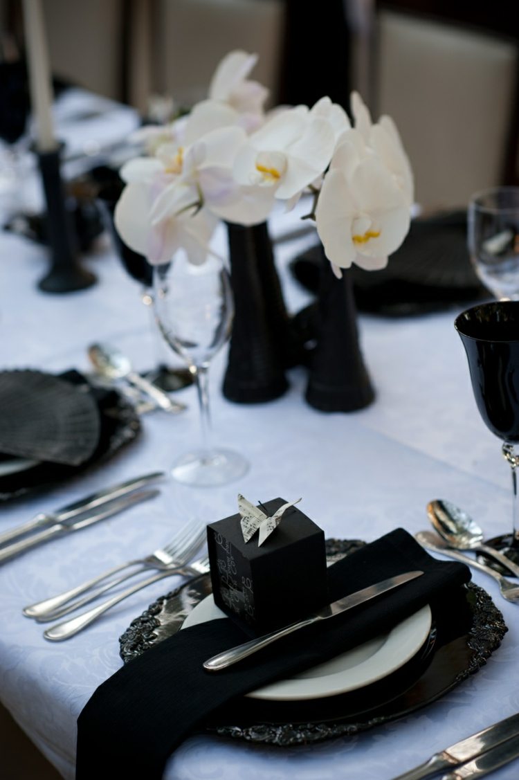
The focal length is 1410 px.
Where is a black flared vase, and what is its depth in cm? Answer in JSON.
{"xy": [256, 320], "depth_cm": 160.2}
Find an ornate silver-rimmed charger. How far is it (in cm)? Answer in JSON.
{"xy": [347, 702], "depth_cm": 109.9}
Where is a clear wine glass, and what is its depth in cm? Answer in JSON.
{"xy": [198, 344], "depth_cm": 144.1}
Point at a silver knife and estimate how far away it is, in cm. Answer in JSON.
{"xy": [308, 621], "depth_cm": 115.3}
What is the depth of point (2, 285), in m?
2.05
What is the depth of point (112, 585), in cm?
127.7
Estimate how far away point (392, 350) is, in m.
1.72
